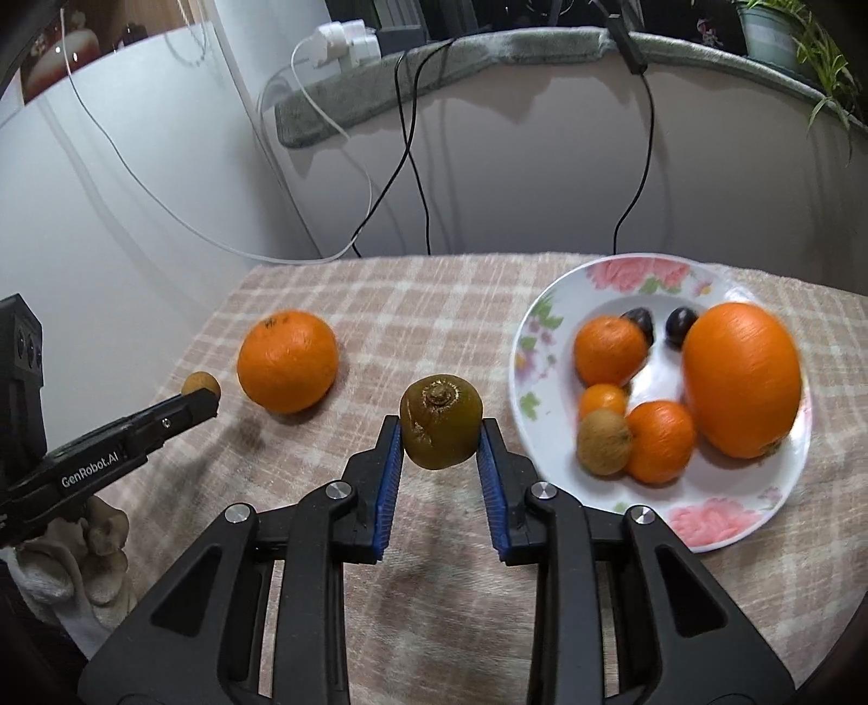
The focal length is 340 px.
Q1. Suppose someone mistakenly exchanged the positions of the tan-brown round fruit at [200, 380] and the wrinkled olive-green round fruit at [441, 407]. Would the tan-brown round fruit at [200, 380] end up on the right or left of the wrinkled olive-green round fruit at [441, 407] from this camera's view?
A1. right

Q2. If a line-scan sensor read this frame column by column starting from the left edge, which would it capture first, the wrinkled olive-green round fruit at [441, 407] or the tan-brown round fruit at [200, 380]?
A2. the tan-brown round fruit

